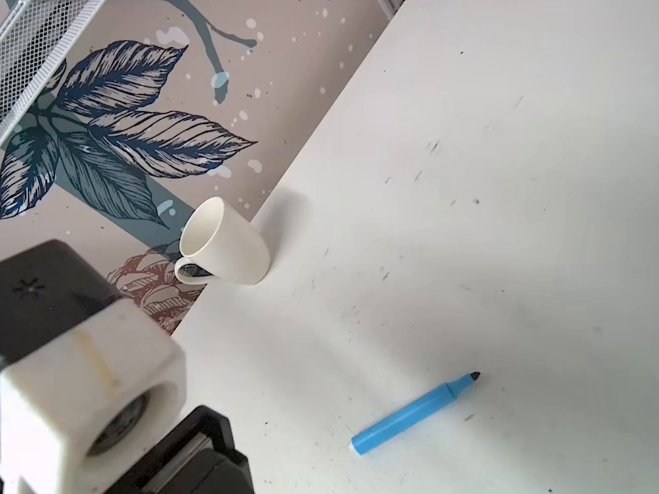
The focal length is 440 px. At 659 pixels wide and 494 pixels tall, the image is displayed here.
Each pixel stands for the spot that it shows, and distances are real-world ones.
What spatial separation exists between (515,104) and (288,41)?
14.58 inches

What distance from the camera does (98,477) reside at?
9.7 centimetres

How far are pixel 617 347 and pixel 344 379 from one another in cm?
22.1

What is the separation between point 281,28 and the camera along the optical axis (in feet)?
2.254

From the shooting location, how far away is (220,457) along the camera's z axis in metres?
0.150

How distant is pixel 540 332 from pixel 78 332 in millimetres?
341

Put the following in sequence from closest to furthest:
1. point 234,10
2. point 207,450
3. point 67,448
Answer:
1. point 67,448
2. point 207,450
3. point 234,10

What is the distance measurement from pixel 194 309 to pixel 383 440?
385 mm

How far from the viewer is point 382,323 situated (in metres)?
0.439

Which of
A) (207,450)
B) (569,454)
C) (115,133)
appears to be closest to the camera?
(207,450)

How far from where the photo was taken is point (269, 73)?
696 millimetres

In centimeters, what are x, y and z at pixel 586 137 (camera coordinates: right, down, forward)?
(21.9, -8.7, 41.1)

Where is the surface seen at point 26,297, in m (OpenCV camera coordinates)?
(-0.062, 0.010, 0.084)

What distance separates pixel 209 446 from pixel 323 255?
0.386 metres

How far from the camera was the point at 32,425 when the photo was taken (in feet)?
0.242

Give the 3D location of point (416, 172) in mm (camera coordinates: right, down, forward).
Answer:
(94, -77, 516)

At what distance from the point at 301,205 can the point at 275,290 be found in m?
0.123

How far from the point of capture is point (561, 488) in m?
0.293

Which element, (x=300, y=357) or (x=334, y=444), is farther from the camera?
(x=300, y=357)

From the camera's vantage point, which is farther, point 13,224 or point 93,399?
point 13,224

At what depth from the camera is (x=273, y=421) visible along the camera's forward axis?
457 millimetres

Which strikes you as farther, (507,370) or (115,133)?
(115,133)

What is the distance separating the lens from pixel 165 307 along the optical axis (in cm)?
71.5
